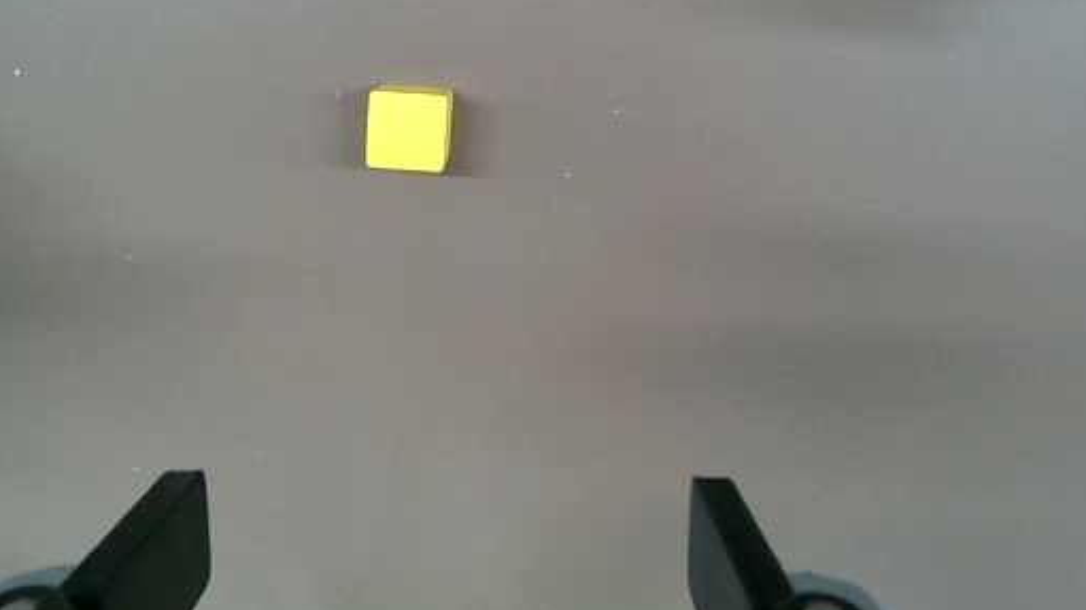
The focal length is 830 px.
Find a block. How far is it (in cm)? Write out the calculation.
Location: (409, 115)
Opposite edges: (406, 171), (412, 88)
Size in the image = sqrt((412 - 406)^2 + (171 - 88)^2) = 83 px
True size: about 5.2 cm
Depth = focal length * true size / size in the image = 830 * 5.2 / 83 = 52.0 cm
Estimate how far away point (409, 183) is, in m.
0.578
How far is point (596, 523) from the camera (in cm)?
63.9
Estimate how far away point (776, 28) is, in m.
0.551
